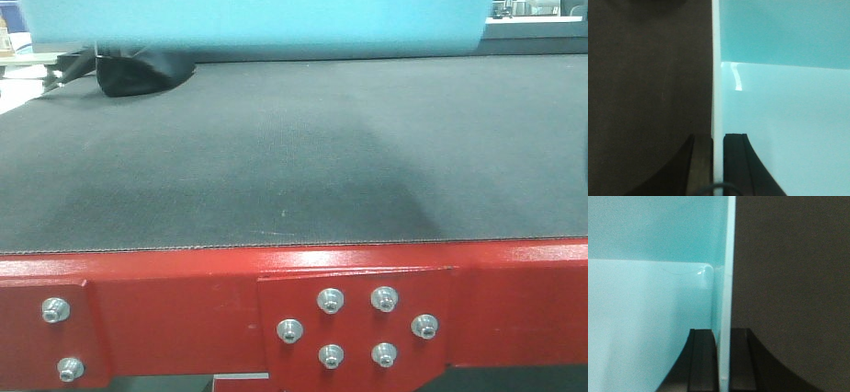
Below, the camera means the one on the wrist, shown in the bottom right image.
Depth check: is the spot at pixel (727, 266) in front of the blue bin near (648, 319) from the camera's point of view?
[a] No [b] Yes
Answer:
b
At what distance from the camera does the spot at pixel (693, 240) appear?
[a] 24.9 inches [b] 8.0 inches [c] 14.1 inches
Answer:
b
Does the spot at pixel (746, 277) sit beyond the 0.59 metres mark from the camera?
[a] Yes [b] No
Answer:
b
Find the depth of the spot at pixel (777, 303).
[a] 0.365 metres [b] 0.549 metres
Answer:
a
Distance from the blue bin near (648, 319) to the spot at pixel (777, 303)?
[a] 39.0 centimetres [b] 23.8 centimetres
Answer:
b
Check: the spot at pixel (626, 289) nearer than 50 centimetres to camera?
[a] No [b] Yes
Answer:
b
